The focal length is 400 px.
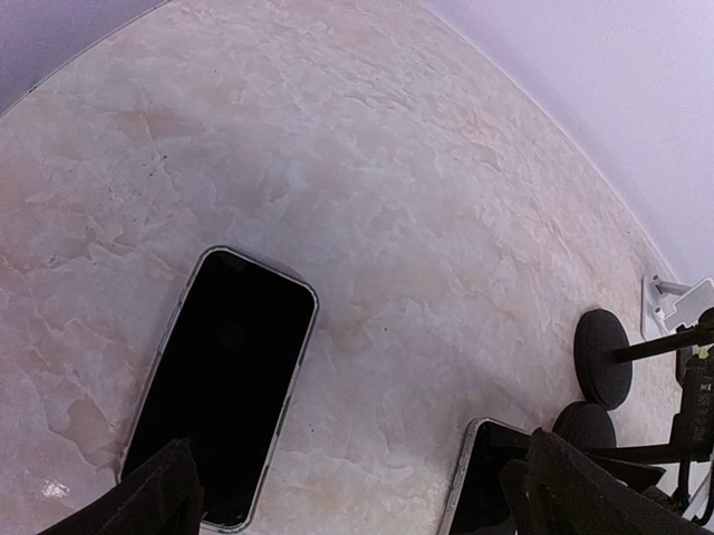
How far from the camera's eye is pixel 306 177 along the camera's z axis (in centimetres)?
27.0

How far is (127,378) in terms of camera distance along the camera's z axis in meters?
0.179

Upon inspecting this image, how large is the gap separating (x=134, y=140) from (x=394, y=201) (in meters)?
0.194

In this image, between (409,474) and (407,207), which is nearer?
(409,474)

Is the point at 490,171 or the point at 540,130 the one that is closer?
the point at 490,171

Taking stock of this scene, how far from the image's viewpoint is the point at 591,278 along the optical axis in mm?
408

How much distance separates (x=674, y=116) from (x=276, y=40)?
544 mm

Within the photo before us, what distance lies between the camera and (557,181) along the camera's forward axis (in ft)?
1.436

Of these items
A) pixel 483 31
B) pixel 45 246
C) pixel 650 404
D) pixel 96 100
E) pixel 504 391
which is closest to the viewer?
pixel 45 246

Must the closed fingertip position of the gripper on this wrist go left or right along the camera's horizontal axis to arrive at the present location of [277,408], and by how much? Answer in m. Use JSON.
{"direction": "left", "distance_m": 0.045}

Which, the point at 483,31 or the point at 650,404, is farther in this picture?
the point at 483,31

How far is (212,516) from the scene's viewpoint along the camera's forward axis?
167 mm

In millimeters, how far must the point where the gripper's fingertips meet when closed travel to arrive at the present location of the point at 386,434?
152

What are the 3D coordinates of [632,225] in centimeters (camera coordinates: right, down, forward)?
(43.9, -6.8, 52.5)

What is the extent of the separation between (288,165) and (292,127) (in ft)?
0.115

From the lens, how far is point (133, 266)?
0.198 meters

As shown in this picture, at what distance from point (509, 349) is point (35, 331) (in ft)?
1.099

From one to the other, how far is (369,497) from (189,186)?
22.4 cm

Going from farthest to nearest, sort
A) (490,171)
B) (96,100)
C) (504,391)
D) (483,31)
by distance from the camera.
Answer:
(483,31), (490,171), (504,391), (96,100)

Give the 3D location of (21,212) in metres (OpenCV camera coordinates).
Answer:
(-0.199, -0.033, 0.172)

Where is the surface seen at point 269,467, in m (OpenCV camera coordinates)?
(-0.047, 0.106, 0.188)

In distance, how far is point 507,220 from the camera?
35.9 centimetres

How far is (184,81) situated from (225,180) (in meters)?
0.091

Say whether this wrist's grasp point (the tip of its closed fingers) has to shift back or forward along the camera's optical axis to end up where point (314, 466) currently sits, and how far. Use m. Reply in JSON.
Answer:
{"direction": "forward", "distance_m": 0.114}

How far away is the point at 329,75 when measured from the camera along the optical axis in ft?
1.039

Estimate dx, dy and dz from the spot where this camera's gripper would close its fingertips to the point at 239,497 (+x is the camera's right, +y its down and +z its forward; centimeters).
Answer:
(-6.4, 7.0, 8.2)

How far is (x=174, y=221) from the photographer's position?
0.715 ft
